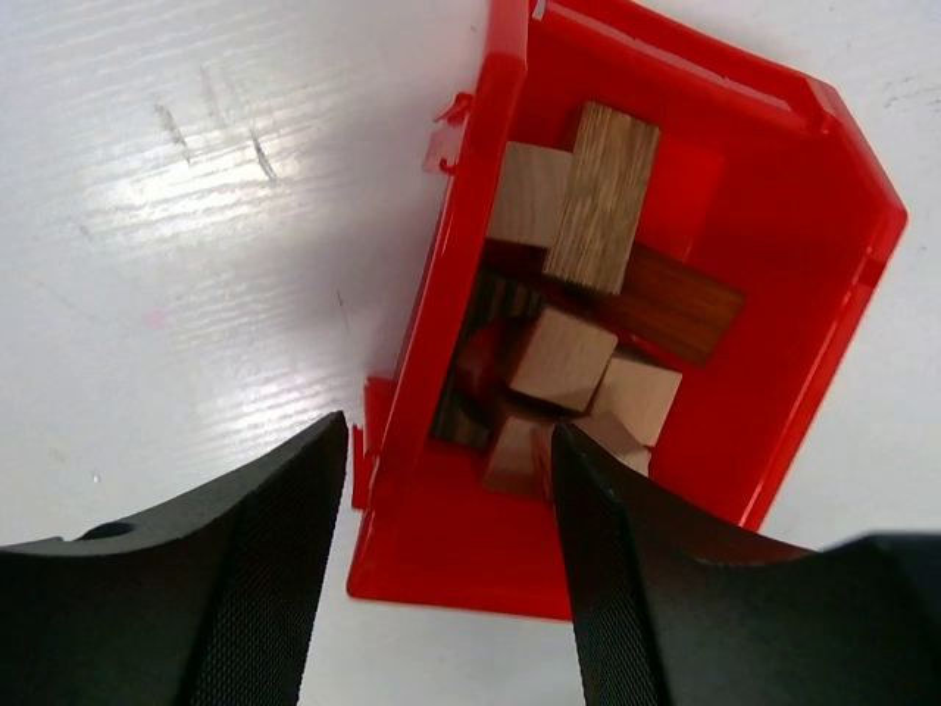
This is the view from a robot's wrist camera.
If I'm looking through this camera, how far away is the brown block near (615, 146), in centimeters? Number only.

18.9

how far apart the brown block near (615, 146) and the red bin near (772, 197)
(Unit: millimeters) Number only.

55

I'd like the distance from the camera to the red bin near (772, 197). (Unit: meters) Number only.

0.188

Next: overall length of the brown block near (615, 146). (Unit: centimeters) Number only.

5.7

